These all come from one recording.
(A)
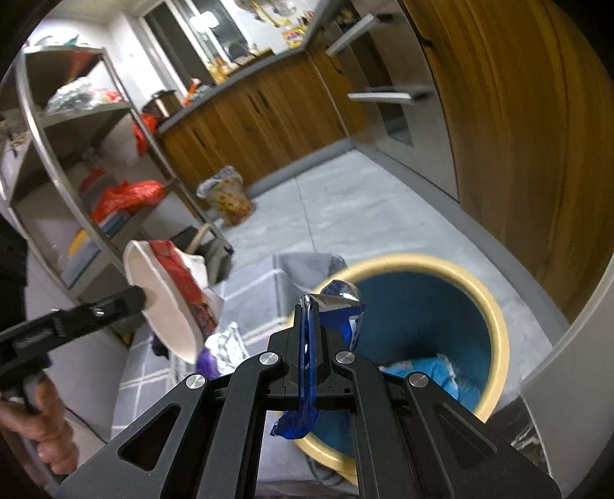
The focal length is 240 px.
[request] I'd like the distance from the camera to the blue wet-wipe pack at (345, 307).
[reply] 0.136 m.
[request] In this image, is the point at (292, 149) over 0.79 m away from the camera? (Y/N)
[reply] Y
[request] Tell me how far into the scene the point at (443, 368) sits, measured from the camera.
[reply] The depth is 0.315 m.
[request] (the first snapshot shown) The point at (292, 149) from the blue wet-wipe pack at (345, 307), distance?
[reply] Approximately 1.427 m.
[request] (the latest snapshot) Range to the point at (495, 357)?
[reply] It's roughly 0.148 m from the lens.
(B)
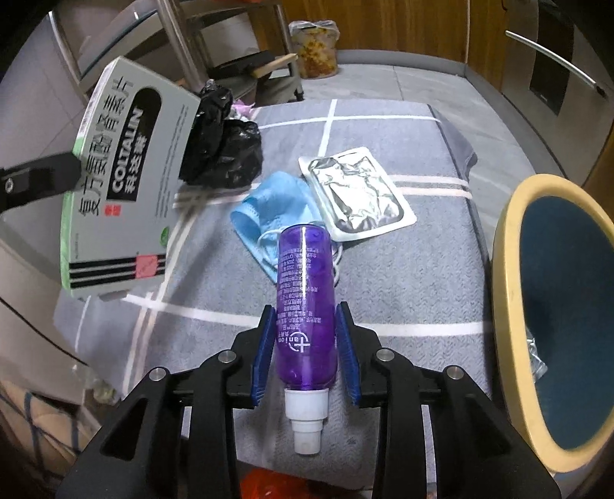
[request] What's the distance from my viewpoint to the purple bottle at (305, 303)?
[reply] Somewhere near 0.111 m.
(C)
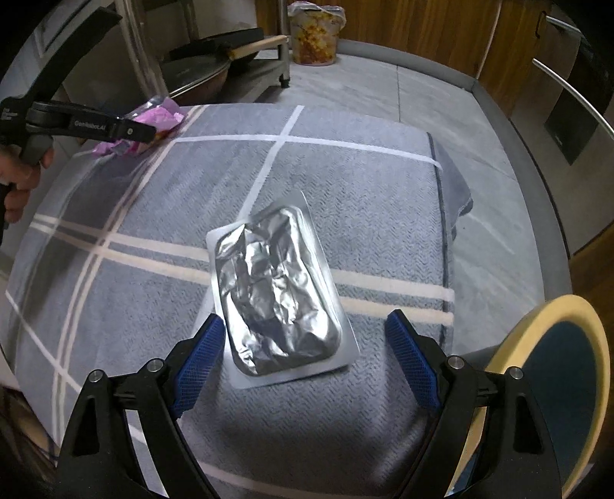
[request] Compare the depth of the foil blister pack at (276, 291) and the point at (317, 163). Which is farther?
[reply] The point at (317, 163) is further away.
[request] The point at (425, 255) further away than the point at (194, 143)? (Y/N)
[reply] N
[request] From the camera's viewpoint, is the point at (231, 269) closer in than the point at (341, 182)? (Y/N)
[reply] Y
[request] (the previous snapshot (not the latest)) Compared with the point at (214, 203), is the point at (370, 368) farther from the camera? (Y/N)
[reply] N
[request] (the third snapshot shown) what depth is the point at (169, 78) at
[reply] That's 0.288 m.
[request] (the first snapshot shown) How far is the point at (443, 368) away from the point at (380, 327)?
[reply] I'd say 0.139 m.
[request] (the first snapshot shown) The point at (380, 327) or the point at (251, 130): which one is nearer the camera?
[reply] The point at (380, 327) is the nearer one.
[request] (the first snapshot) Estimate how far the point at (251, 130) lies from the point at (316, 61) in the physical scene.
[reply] It comes to 0.572 m.
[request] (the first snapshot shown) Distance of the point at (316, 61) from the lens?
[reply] Roughly 0.999 m from the viewpoint.
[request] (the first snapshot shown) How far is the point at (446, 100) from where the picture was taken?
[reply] Estimated at 0.334 m.
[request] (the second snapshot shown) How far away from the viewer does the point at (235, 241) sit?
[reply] It's roughly 0.182 m from the lens.
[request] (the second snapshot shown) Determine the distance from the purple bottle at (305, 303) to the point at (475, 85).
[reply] They're about 1.393 m apart.
